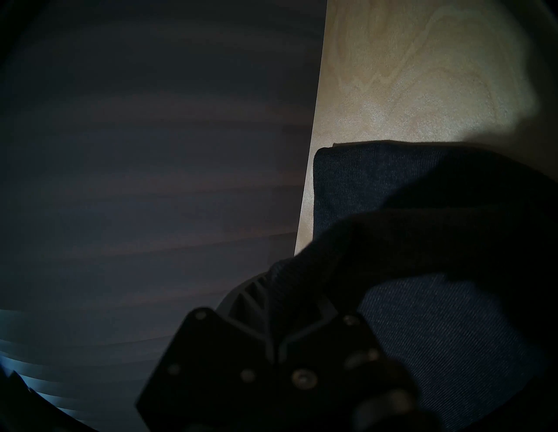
(1) Can you tell me which is farther away, the point at <106, 178> or the point at <118, 54>?
[1] the point at <106, 178> [2] the point at <118, 54>
Solution: 1
(2) Identify the one closer to the camera: the point at <409, 140> or the point at <235, 35>.
[1] the point at <409, 140> [2] the point at <235, 35>
Solution: 1
(3) What's the camera's distance to the point at <417, 296>?
[1] 20.5 centimeters [2] 12.1 centimeters
Solution: 2
(4) depth from camera for the point at <184, 223>
[1] 120.1 centimeters [2] 74.5 centimeters [3] 193.5 centimeters
Solution: 2
